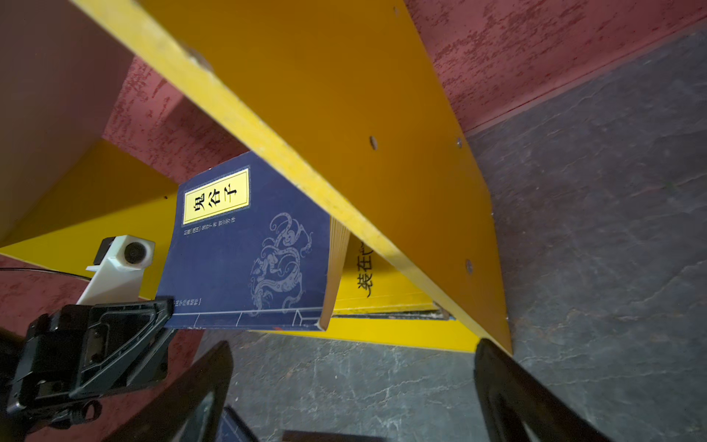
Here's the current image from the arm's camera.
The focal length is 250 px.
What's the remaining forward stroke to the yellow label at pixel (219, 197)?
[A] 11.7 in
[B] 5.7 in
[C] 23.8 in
[B]
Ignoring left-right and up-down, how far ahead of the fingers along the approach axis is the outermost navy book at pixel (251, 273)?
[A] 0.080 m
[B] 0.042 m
[A]
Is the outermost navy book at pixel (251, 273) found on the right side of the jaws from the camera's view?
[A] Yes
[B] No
[B]
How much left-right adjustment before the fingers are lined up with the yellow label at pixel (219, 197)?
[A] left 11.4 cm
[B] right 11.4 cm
[A]
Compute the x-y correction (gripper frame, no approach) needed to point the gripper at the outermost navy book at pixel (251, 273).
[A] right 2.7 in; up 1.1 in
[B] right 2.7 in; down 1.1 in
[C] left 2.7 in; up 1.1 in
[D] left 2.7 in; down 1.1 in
[D]
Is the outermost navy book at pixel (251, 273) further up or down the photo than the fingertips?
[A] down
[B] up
[B]
